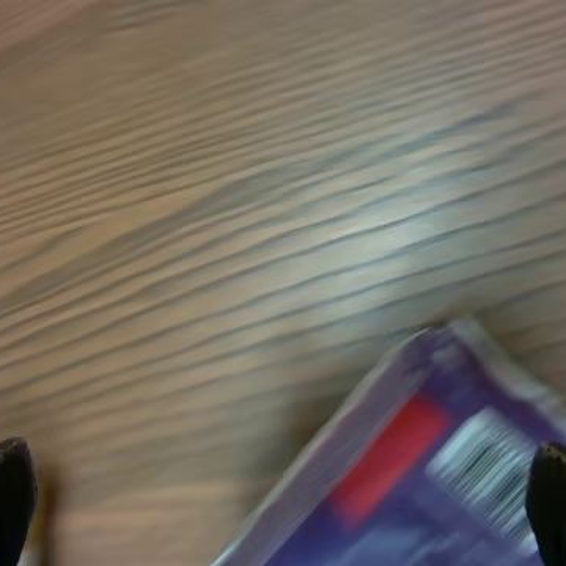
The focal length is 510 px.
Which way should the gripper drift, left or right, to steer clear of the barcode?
left
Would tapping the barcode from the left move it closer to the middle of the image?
no
